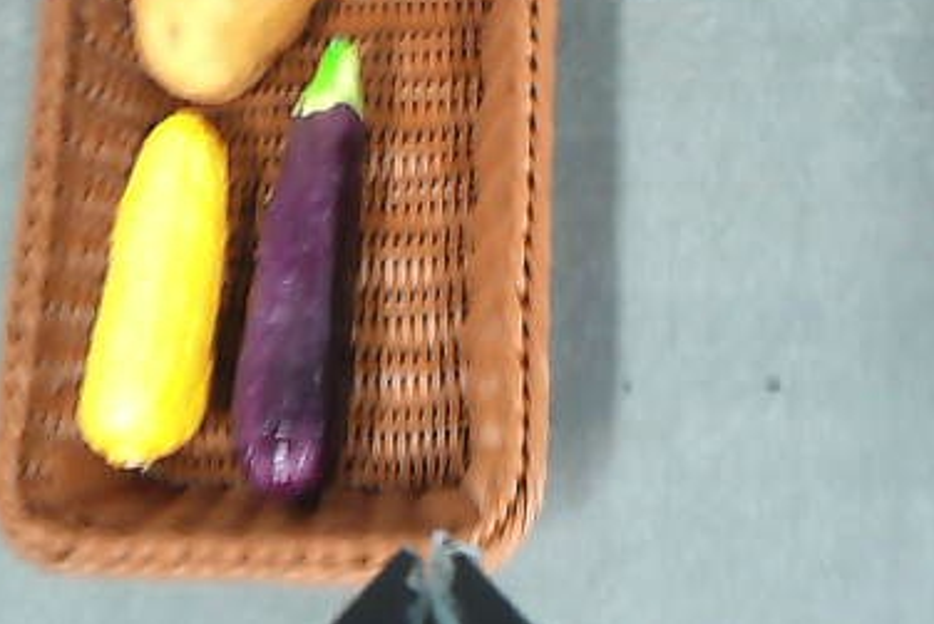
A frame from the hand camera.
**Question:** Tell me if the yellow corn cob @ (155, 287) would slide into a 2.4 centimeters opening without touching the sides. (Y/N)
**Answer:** N

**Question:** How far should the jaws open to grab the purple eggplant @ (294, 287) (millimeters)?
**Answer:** roughly 34 millimeters

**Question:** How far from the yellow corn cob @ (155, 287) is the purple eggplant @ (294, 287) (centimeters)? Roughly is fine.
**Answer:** roughly 5 centimeters

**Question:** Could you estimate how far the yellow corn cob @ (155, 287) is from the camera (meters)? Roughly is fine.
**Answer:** roughly 0.40 meters

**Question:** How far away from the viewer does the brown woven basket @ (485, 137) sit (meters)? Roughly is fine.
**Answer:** roughly 0.42 meters

